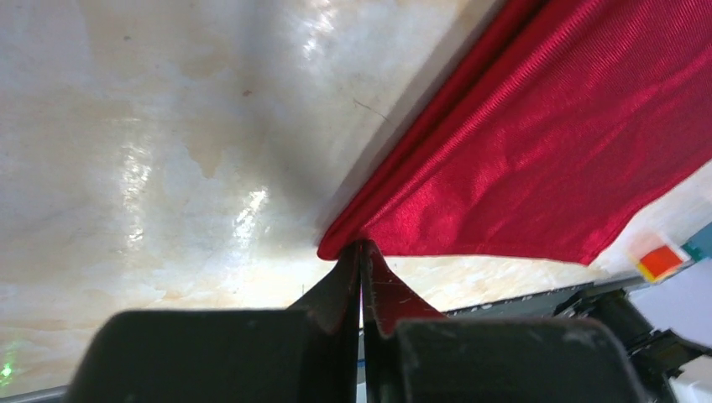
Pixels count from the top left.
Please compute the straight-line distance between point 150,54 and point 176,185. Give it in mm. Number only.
38
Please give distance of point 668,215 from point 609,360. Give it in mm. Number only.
392
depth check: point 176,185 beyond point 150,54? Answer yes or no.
yes
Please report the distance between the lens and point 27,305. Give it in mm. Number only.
111
